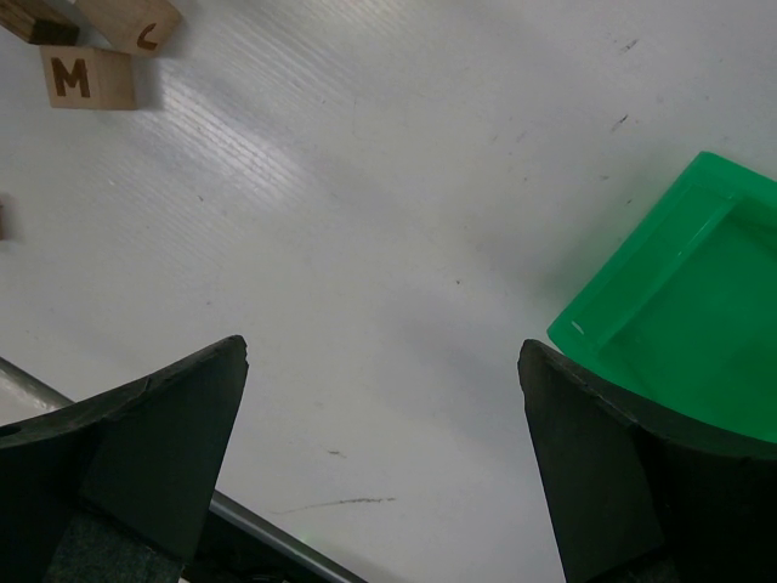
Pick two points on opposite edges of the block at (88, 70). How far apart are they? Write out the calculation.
Physical size ≈ 2.9 cm
Edges: (87, 108), (89, 48)
Size in pixels = √((89 - 87)² + (108 - 48)²) = 60 px
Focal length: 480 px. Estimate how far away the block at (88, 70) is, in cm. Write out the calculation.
Distance from the camera = focal length · physical size / size in pixels = 480 · 2.9 / 60 = 23.2 cm
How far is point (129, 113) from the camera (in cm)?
27.5
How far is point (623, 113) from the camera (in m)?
0.249
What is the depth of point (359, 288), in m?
0.298
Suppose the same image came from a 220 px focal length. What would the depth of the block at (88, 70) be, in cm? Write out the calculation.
Distance from the camera = focal length · physical size / size in pixels = 220 · 2.9 / 60 = 10.6 cm
